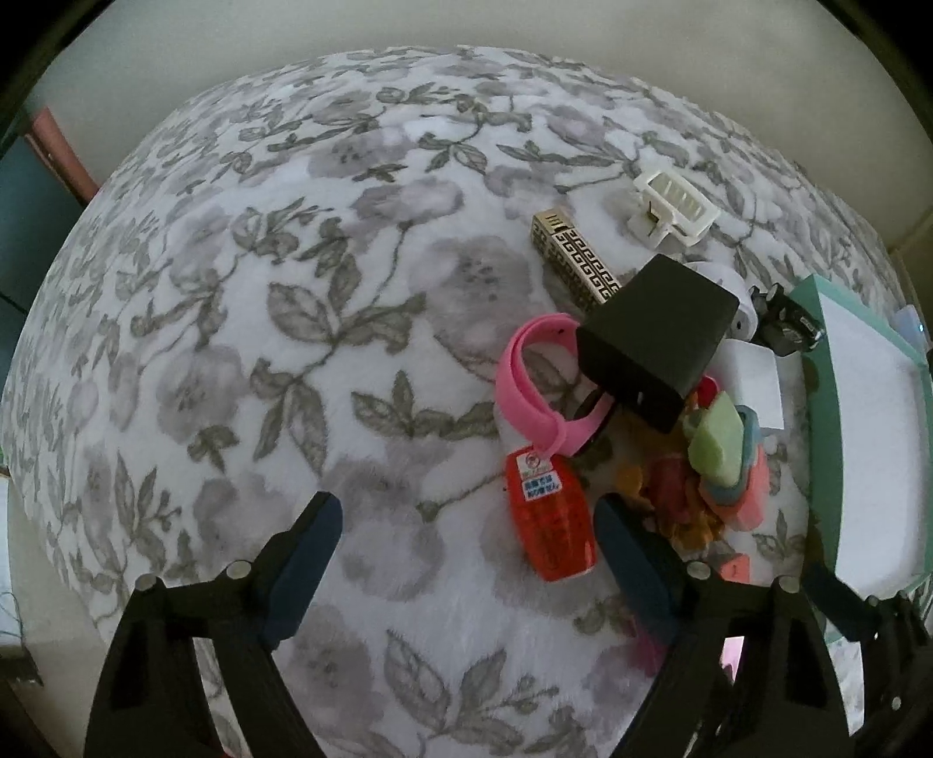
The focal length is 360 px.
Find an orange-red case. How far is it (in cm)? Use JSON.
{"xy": [550, 519], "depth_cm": 10.8}
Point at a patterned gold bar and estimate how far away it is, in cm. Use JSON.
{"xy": [577, 257], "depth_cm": 14.5}
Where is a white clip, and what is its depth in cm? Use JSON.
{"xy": [671, 207], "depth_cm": 15.3}
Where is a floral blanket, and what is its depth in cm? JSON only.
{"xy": [245, 326], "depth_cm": 15.0}
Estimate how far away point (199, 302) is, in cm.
15.8
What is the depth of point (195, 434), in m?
0.130
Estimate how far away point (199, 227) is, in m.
0.184
